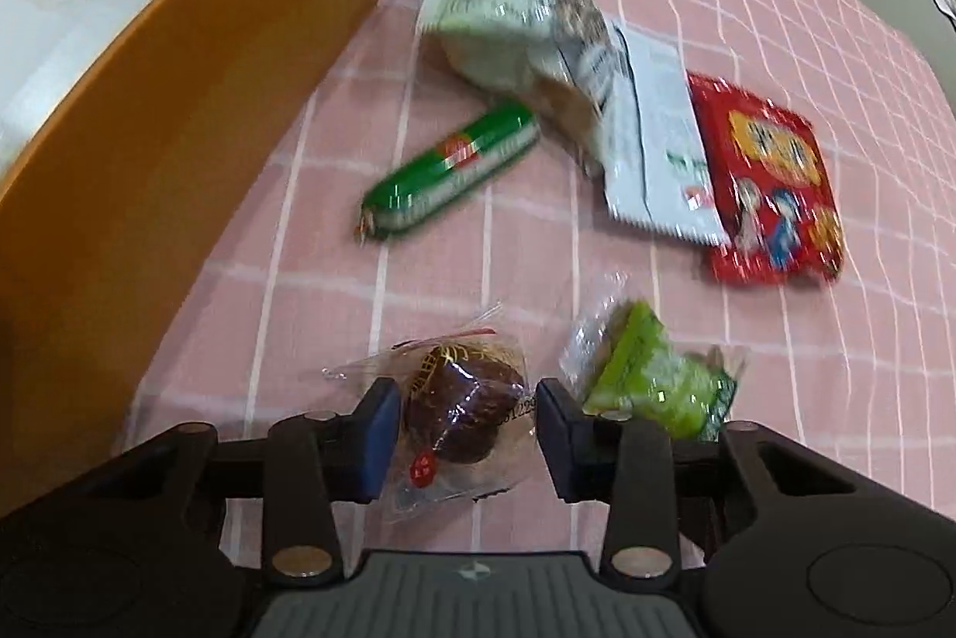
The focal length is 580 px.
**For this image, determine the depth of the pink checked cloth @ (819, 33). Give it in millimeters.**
The depth is 387 mm.

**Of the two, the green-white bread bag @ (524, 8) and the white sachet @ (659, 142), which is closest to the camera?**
the green-white bread bag

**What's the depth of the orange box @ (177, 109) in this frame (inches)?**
4.3 in, roughly.

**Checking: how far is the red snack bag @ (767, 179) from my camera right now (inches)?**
The red snack bag @ (767, 179) sits about 10.0 in away.

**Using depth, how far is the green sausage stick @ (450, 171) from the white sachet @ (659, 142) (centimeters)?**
That's roughly 10.9 cm.

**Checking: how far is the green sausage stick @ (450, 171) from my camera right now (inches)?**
It's about 7.9 in away.

